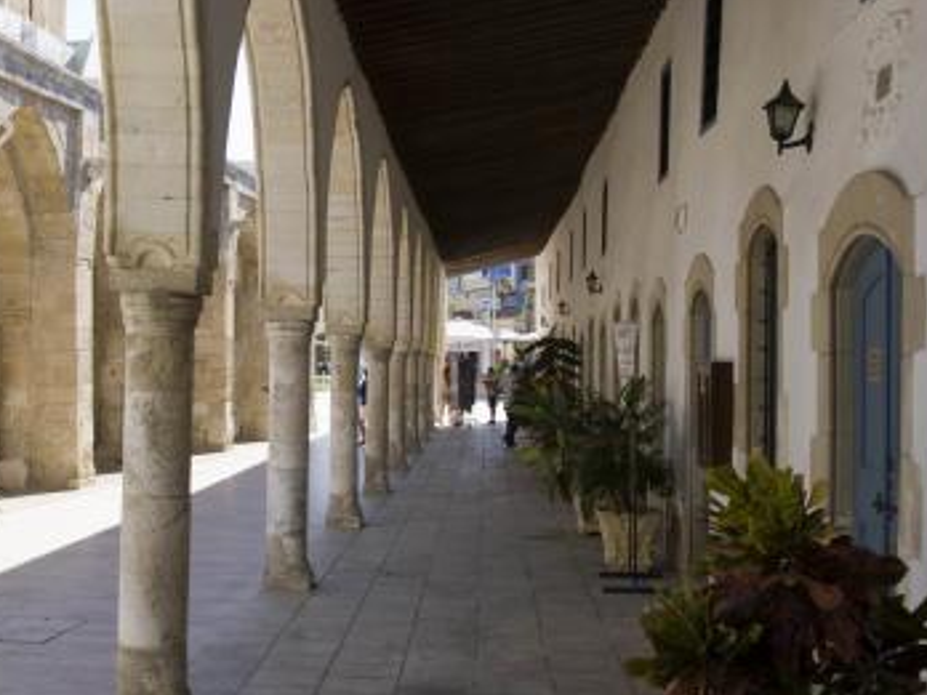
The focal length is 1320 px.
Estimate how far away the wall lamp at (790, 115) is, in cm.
678.9
